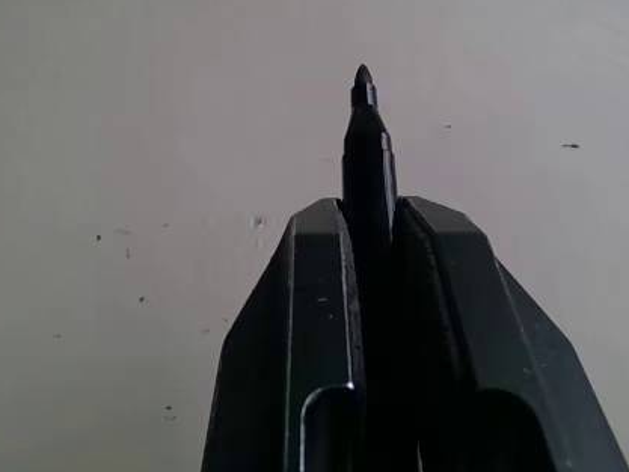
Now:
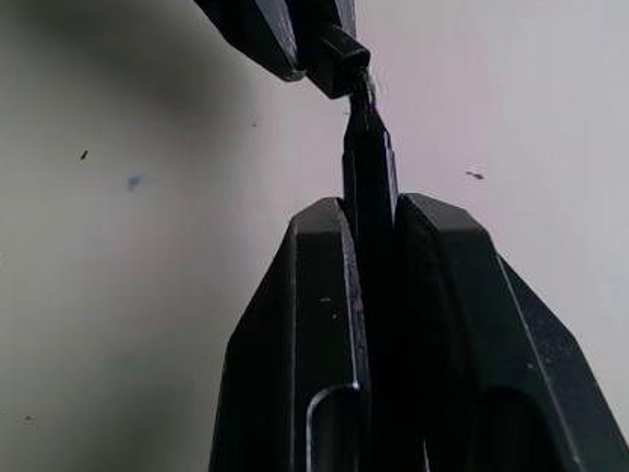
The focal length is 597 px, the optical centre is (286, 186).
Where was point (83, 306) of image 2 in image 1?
hidden
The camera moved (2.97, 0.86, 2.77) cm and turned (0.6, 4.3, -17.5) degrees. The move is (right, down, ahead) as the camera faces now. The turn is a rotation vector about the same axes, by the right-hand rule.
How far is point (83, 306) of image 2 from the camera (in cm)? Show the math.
Match in image 1: hidden, so can't triangulate
Estimated depth ~ 12.3 cm
